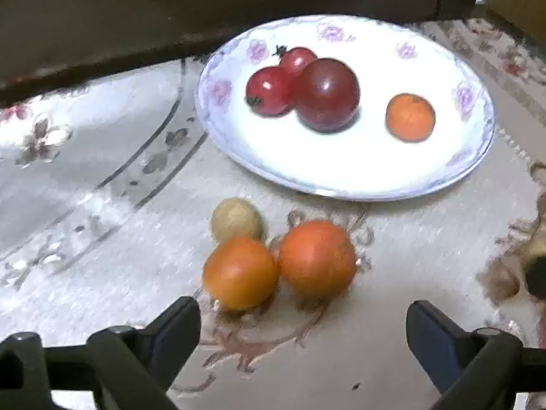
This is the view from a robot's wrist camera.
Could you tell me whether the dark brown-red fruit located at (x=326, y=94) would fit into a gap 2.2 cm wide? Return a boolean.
False
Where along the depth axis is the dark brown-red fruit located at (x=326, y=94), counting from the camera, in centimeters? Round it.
It's 25 cm away.
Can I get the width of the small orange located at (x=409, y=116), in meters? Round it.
0.03 m or so.
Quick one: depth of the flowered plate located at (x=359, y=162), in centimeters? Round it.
Its depth is about 26 cm.
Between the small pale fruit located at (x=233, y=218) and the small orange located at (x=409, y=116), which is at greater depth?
The small orange, it's more distant.
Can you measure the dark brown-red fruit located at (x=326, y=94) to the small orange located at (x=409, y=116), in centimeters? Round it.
5 cm or so.
